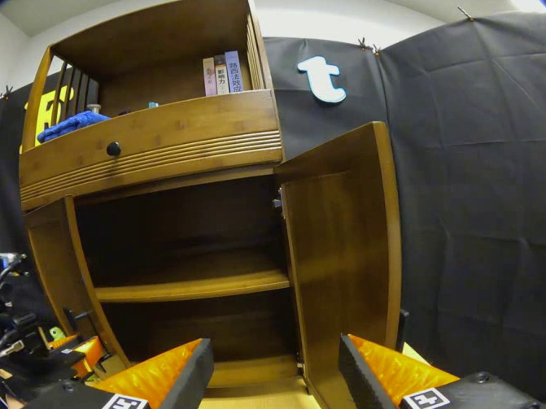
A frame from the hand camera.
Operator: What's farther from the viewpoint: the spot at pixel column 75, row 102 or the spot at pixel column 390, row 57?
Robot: the spot at pixel column 390, row 57
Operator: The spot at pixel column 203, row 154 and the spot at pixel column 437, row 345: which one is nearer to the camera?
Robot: the spot at pixel column 203, row 154
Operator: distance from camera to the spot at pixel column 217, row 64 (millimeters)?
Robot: ~609mm
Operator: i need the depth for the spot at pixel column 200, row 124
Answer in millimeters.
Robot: ~403mm
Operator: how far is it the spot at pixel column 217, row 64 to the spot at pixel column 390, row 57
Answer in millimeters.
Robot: ~867mm
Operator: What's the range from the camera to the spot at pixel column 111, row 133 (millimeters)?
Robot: ~385mm
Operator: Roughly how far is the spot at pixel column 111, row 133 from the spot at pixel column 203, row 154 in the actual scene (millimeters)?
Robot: ~183mm
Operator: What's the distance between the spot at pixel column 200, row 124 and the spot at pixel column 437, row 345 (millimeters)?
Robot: ~1238mm
